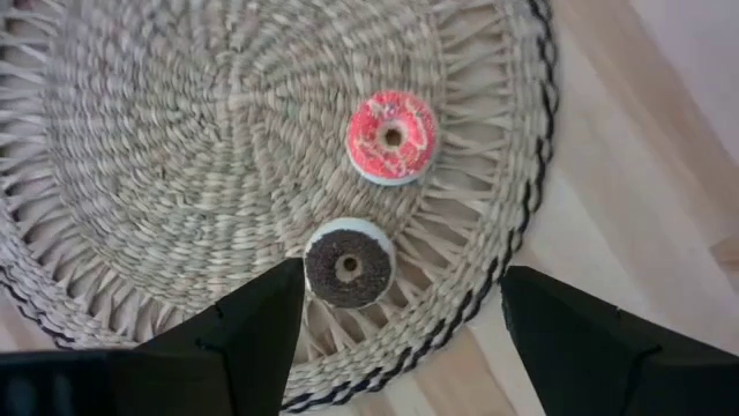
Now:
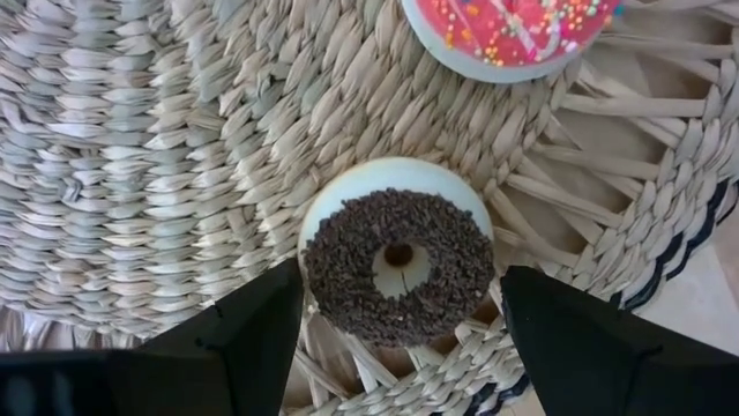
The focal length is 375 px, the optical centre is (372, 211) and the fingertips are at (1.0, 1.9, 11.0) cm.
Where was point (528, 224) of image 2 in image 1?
[417, 252]
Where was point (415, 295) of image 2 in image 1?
[354, 280]
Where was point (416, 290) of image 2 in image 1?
[355, 278]
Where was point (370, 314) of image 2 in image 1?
[332, 287]
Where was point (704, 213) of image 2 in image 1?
[505, 246]
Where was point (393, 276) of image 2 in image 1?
[347, 274]
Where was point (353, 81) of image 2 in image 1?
[331, 186]
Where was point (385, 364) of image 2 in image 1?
[348, 334]
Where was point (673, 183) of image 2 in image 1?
[484, 231]
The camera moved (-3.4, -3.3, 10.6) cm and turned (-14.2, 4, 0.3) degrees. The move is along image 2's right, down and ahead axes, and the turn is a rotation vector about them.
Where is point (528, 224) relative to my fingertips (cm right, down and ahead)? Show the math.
In image 1: (417, 252)
Lens distortion: small
With the camera's turn undone = (417, 252) rotated by (14.2, -4, -0.3) degrees = (391, 158)
Shift in x = 391 - 528 = -137 px
Pixels from centre = 391 - 372 = 19 px
Depth = (focal length * move right - pixels from centre * move ahead) / shift = (375 * (-3.4) - 19 * 10.6) / (-137) = (-1275 - 201.4) / (-137) = -1476.4 / (-137) = 10.8 cm
Right of the camera = (x - centre x) * depth / focal length = (528 - 372) * 10.8 / 375 = 4.5 cm
Down from the camera = (y - centre y) * depth / focal length = (224 - 211) * 10.8 / 375 = 0.4 cm
Offset = (right, down, depth) - fingertips = (4.5, 0.4, 10.8) - (1.0, 1.9, 11.0) = (3.5, -1.5, -0.2) cm
Between the fingers? maybe
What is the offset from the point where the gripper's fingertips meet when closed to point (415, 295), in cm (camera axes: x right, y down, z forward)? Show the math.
In image 1: (354, 280)
Lens distortion: small
With the camera's turn undone = (354, 280) rotated by (14.2, -4, -0.3) degrees = (328, 187)
Shift in y = 187 - 295 = -108 px
Pixels from centre = 187 - 211 = -24 px
Depth = (focal length * move down - pixels from centre * move ahead) / shift = (375 * (-3.3) - (-24) * 10.6) / (-108) = (-1237.5 - (-254.4)) / (-108) = -983.1 / (-108) = 9.1 cm
Right of the camera = (x - centre x) * depth / focal length = (415 - 372) * 9.1 / 375 = 1.0 cm
Down from the camera = (y - centre y) * depth / focal length = (295 - 211) * 9.1 / 375 = 2.0 cm
Offset = (right, down, depth) - fingertips = (1.0, 2.0, 9.1) - (1.0, 1.9, 11.0) = (0.0, 0.1, -1.9) cm
Between the fingers? yes
